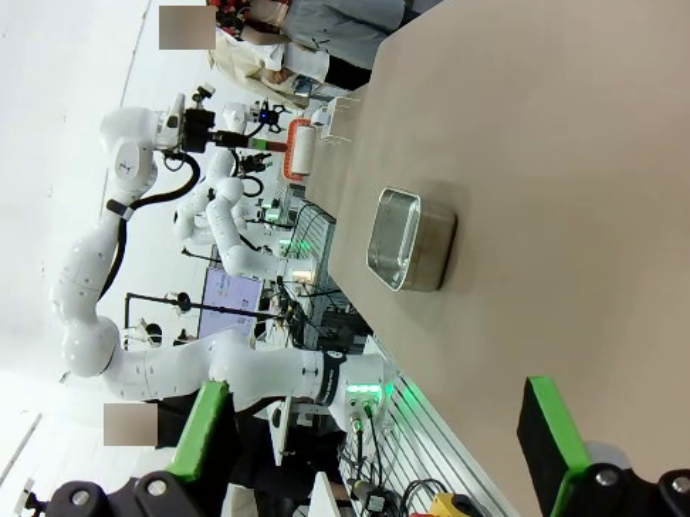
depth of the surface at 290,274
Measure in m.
About 2.33 metres
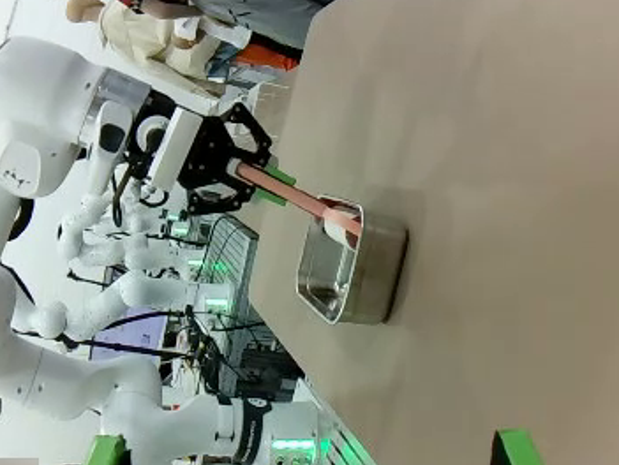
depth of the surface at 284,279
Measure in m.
About 1.05 metres
